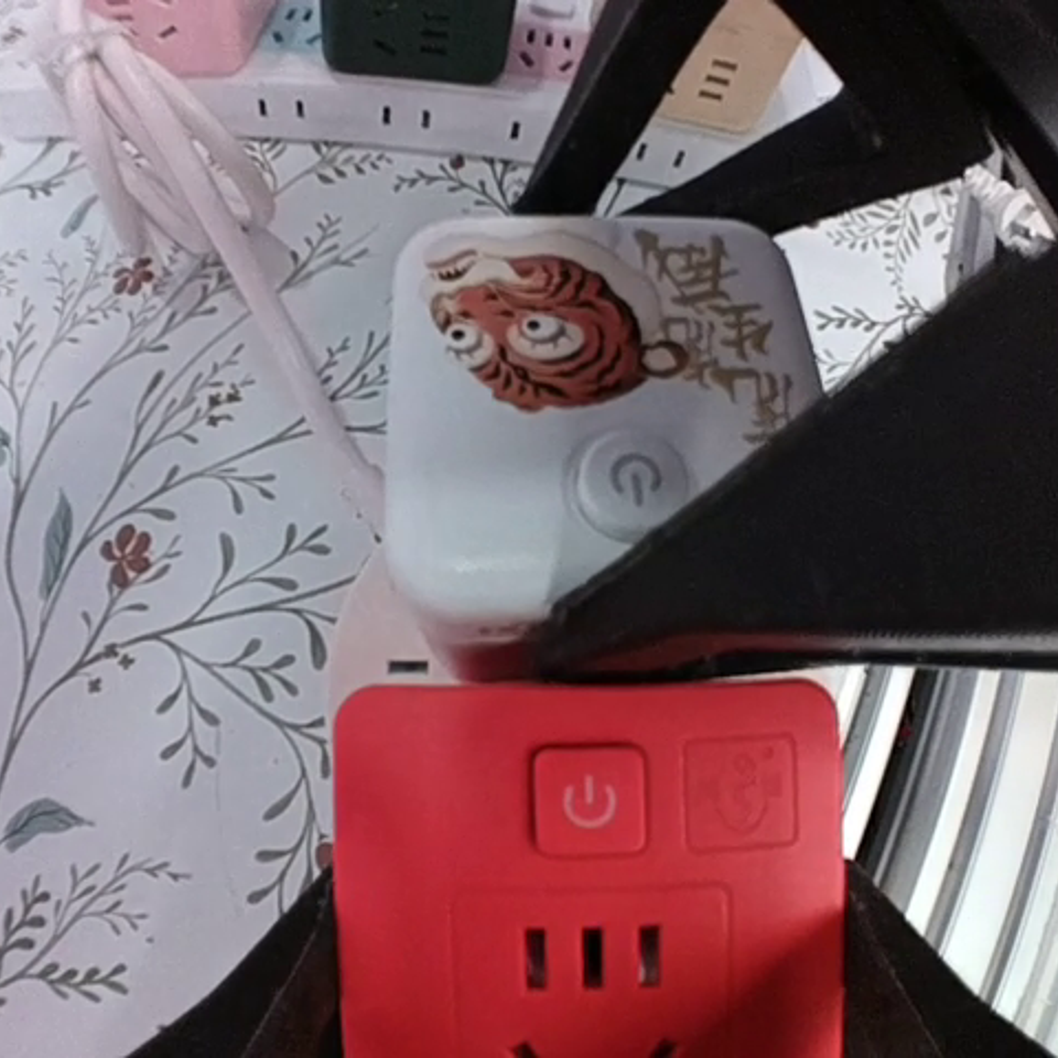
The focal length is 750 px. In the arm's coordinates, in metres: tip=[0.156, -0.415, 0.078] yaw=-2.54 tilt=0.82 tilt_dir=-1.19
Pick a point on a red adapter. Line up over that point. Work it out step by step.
Red adapter: at (587, 871)
Where the gripper would land: (592, 907)
Gap right in the picture ≈ -0.005 m
Gap up in the picture ≈ 0.007 m
Picture right, in the arm's axes = (cos(yaw), sin(yaw)) = (cos(-2.54), sin(-2.54)) = (-0.824, -0.566)
Picture up, in the arm's axes = (-sin(yaw), cos(yaw)) = (0.566, -0.824)
Move = gap right * picture right + gap up * picture up = -0.005 * (-0.824, -0.566) + 0.007 * (0.566, -0.824) = (0.008, -0.003) m
Goal = tip + move = (0.156, -0.415) + (0.008, -0.003) = (0.164, -0.418) m
Length of the move = sqrt(0.008^2 + (-0.003)^2) = 0.009 m
Already lined up (within 0.02 m)? 0.009 < 0.02, so yes
